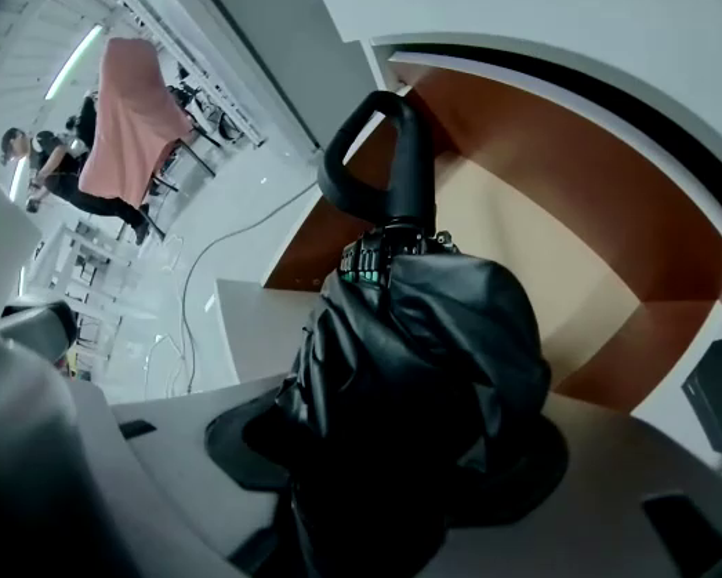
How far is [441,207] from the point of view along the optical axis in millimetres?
217

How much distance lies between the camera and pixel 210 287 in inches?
22.69

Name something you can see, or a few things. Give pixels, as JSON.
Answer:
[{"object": "folded black umbrella", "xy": [407, 331]}]

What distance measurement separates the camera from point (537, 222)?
0.502 feet

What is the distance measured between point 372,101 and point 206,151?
1.854 metres

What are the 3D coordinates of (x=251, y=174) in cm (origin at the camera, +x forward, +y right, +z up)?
(71.1, -43.9, 44.1)

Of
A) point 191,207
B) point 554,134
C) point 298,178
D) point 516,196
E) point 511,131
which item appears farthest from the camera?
point 191,207

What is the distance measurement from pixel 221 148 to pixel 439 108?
156.0cm

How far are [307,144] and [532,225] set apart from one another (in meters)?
0.511

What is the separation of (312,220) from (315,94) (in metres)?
0.395

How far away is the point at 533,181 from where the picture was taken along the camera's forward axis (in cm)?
12.8

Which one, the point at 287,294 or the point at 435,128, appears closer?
the point at 435,128

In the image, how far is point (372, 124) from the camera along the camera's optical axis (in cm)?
16.3

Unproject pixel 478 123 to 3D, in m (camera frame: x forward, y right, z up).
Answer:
(0.121, 0.091, 0.131)

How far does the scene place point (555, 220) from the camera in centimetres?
14.2

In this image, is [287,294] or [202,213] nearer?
[287,294]

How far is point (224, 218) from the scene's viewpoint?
2.245ft

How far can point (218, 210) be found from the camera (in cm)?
73.3
